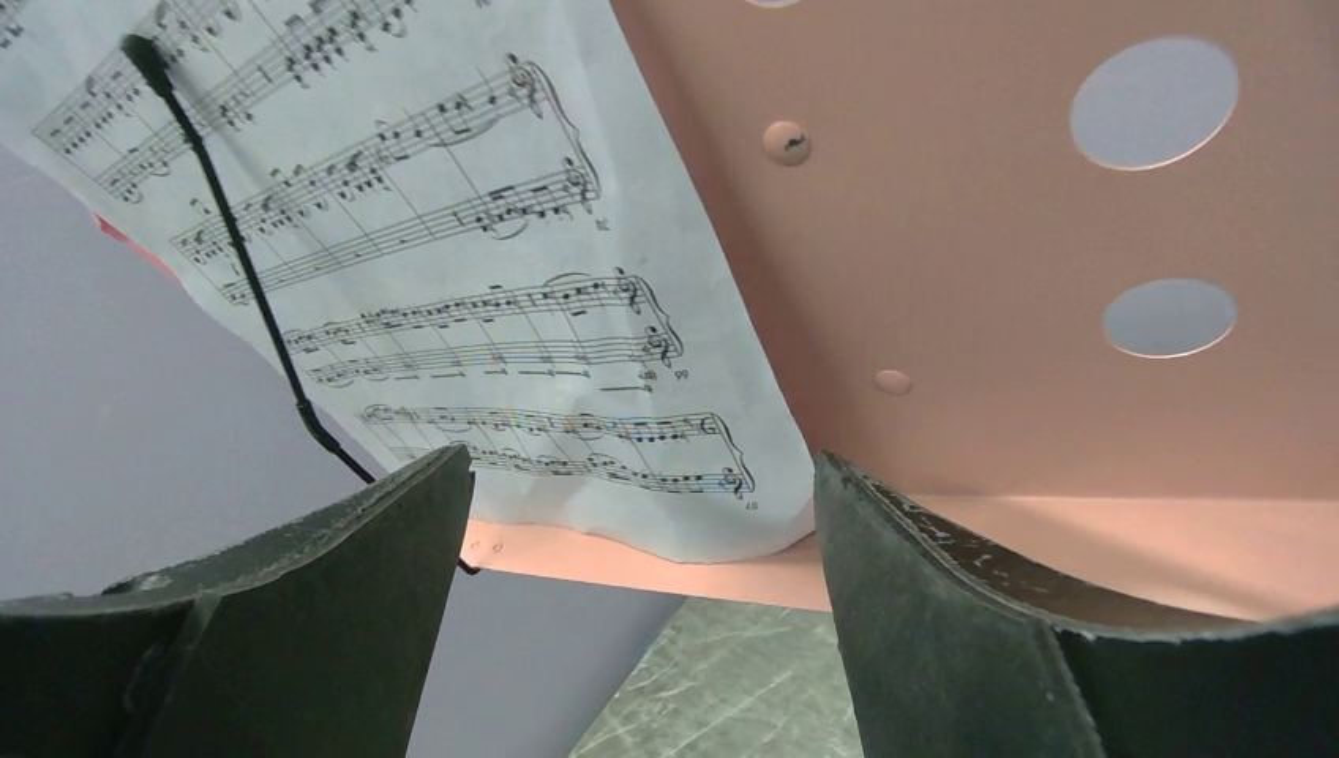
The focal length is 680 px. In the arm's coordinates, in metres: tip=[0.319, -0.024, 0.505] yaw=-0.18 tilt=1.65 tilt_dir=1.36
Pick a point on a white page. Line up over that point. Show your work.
White page: at (499, 283)
Spot straight below the gripper: (733, 603)
Offset right in the image ≈ -0.028 m
Offset up in the image ≈ 0.044 m
Image right, in the arm's axes = (cos(yaw), sin(yaw)) = (cos(-0.18), sin(-0.18)) = (0.984, -0.179)
Image up, in the arm's axes = (-sin(yaw), cos(yaw)) = (0.179, 0.984)
Move = offset right × image right + offset up × image up = -0.028 × (0.984, -0.179) + 0.044 × (0.179, 0.984) = (-0.020, 0.048) m
Target = tip + move = (0.319, -0.024) + (-0.020, 0.048) = (0.299, 0.024) m
Distance to move = √((-0.020)² + 0.048²) = 0.052 m
Lined up before the move (within 0.02 m)? 0.052 ≥ 0.02, so no
